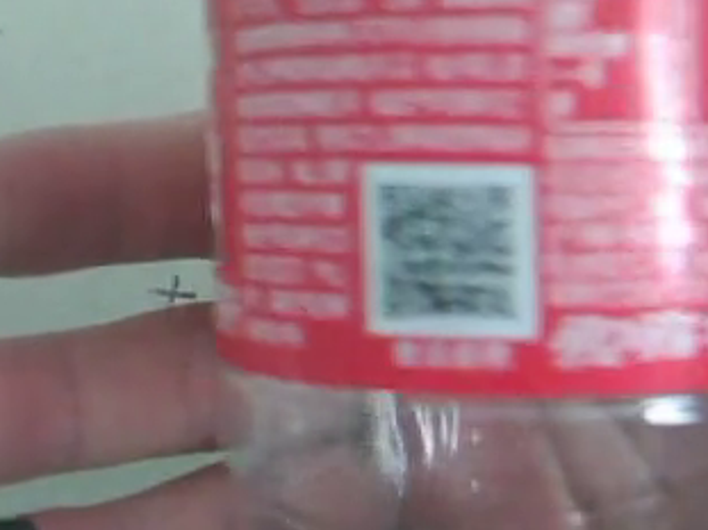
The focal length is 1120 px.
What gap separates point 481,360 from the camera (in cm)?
8.9

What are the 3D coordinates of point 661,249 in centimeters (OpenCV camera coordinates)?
(2.5, -0.1, 8.8)

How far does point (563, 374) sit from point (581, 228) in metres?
0.012

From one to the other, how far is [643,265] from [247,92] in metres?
0.036

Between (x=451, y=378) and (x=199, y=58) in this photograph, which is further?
(x=199, y=58)

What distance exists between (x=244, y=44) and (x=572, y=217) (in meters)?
0.031

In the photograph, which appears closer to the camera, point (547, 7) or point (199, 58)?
point (547, 7)

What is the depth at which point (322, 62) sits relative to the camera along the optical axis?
9.0cm

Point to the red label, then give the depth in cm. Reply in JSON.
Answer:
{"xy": [499, 112], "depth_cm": 8.7}

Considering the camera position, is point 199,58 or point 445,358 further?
point 199,58

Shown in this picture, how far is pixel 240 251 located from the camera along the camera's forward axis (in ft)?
0.327

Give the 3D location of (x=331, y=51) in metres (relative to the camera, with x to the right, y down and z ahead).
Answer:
(-0.002, -0.017, 0.090)

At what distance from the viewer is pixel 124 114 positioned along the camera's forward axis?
0.811ft

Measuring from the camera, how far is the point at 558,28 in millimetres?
85

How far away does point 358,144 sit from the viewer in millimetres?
90

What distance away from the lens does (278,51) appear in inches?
3.65

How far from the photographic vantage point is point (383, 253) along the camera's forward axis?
0.090 meters
